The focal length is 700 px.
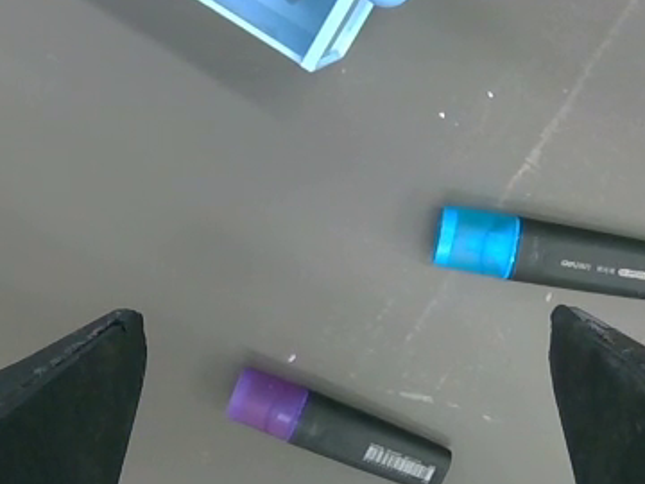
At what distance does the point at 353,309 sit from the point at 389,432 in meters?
0.059

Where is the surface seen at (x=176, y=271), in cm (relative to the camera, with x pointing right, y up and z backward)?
(-6.7, -1.4, -32.4)

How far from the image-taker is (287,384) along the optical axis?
32.3cm

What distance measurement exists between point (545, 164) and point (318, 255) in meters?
0.106

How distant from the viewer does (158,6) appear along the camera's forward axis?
11.63 inches

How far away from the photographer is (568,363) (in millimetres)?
135

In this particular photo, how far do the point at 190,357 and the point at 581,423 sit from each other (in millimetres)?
234

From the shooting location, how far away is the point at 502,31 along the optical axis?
0.282 metres

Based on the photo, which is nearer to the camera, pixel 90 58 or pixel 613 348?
pixel 613 348

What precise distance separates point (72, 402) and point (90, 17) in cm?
23.1

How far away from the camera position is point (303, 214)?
31.0 cm

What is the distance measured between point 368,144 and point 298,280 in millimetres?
69

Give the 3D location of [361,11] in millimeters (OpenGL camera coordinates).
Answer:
(16, 93, -280)

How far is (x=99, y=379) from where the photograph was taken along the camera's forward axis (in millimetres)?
125

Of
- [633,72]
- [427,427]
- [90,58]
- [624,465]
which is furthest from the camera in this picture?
[427,427]

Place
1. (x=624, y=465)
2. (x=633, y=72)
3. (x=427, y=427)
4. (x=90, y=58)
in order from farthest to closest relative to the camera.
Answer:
(x=427, y=427)
(x=90, y=58)
(x=633, y=72)
(x=624, y=465)

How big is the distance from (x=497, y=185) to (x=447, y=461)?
0.423 ft

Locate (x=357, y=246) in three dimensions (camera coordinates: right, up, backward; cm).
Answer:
(1.6, -0.2, -31.1)

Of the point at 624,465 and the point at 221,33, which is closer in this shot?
the point at 624,465

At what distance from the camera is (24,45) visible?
0.306 metres

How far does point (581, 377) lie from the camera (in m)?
0.128

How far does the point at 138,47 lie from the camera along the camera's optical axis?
0.301m

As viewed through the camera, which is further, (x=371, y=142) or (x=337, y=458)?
(x=337, y=458)
